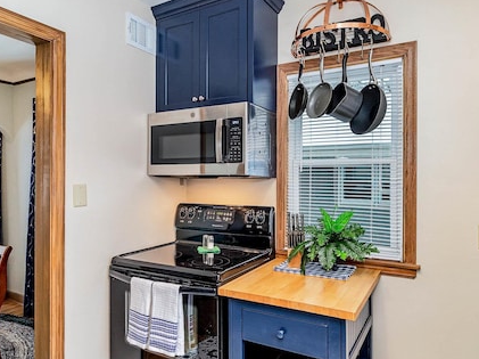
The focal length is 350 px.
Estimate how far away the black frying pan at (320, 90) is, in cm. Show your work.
Edge pixels: (324, 55), (307, 115)
True size: about 30.9 cm
Apparent size = sqrt((324 - 307)^2 + (115 - 55)^2) = 62 px
Depth = focal length * true size / apparent size = 350 * 30.9 / 62 = 174.4 cm
